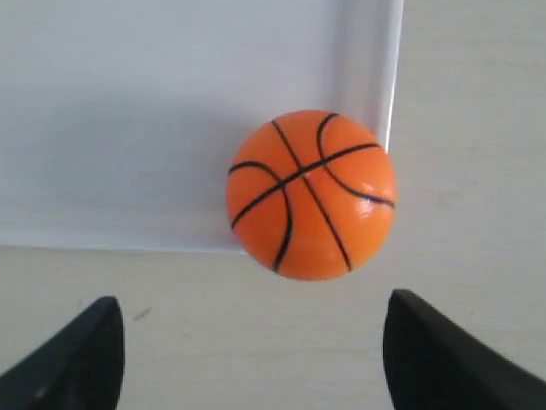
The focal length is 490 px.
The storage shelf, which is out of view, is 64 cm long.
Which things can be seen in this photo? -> An orange ball with black lines, a white tray-like object and two dark gripper fingertips are in view.
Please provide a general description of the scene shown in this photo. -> The photo shows an orange ball with black lines, resembling a miniature basketball, at the corner of a white, tray-like object. Both are seen against a pale, wood-like surface. Two dark gripper fingertips are visible at the bottom edge of the photo.
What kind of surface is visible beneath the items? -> A pale, wood-like surface.
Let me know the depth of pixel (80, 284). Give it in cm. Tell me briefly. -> 21.2 centimetres from the camera.
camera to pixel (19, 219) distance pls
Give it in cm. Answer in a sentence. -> I'd estimate 20.3 centimetres.
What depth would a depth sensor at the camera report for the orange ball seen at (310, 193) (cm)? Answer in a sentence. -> The camera is 14.9 centimetres from the orange ball seen at (310, 193).
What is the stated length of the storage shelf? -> The stated length of the storage shelf is 64 cm.
